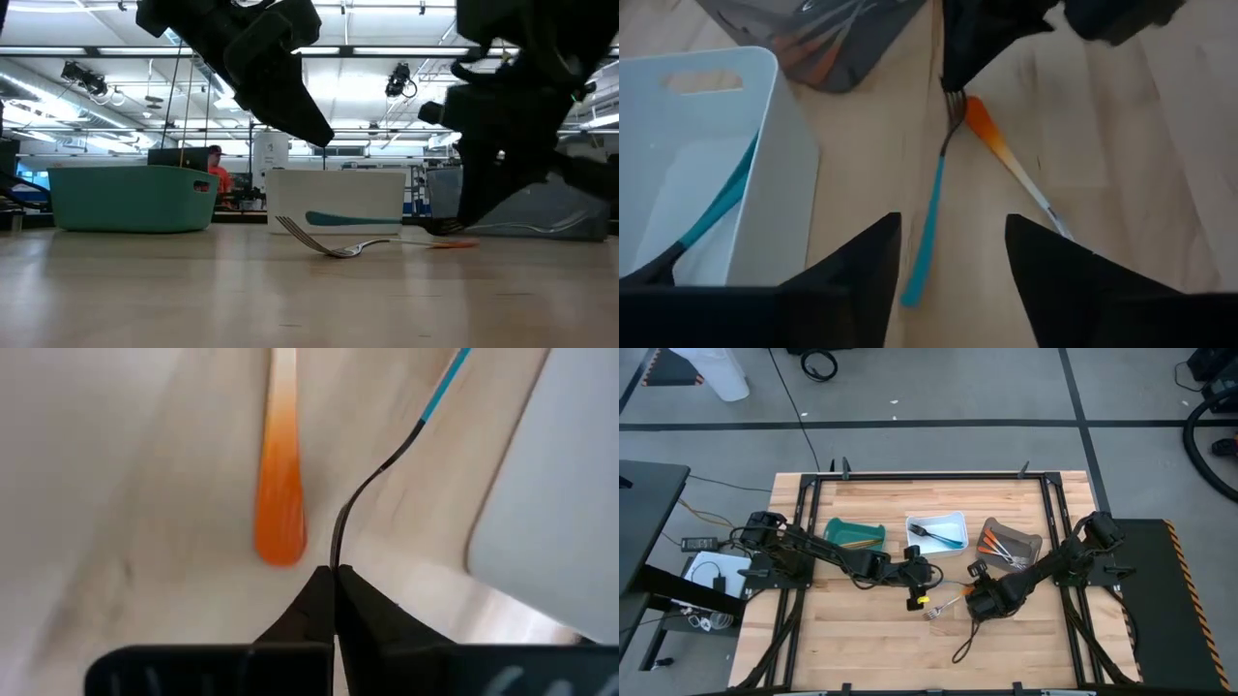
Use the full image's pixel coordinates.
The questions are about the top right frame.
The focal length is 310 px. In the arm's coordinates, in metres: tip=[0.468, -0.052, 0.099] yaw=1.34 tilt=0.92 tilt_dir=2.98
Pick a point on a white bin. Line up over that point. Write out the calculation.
White bin: pixel (789, 183)
Spot straight below the gripper: (960, 292)
Offset right in the image ≈ -0.098 m
Offset up in the image ≈ 0.052 m
Image right, in the arm's axes = (cos(yaw), sin(yaw)) = (cos(1.34), sin(1.34)) = (0.229, 0.973)
Image up, in the arm's axes = (-sin(yaw), cos(yaw)) = (-0.973, 0.229)
Move = offset right * image right + offset up * image up = -0.098 * (0.229, 0.973) + 0.052 * (-0.973, 0.229) = (-0.073, -0.083) m
New position = tip + move = (0.468, -0.052) + (-0.073, -0.083) = (0.395, -0.135) m
Length of the move = sqrt((-0.073)^2 + (-0.083)^2) = 0.111 m
Lined up before the move (within 0.02 m)? 0.111 >= 0.02, so no
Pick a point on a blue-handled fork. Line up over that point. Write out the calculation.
Blue-handled fork: pixel (931, 217)
Spot straight below the gripper: (960, 292)
Offset right in the image ≈ -0.018 m
Offset up in the image ≈ 0.048 m
Image right, in the arm's axes = (cos(yaw), sin(yaw)) = (cos(1.34), sin(1.34)) = (0.229, 0.973)
Image up, in the arm's axes = (-sin(yaw), cos(yaw)) = (-0.973, 0.229)
Move = offset right * image right + offset up * image up = -0.018 * (0.229, 0.973) + 0.048 * (-0.973, 0.229) = (-0.051, -0.007) m
New position = tip + move = (0.468, -0.052) + (-0.051, -0.007) = (0.417, -0.059) m
Length of the move = sqrt((-0.051)^2 + (-0.007)^2) = 0.051 m
Lined up before the move (within 0.02 m)? 0.051 >= 0.02, so no
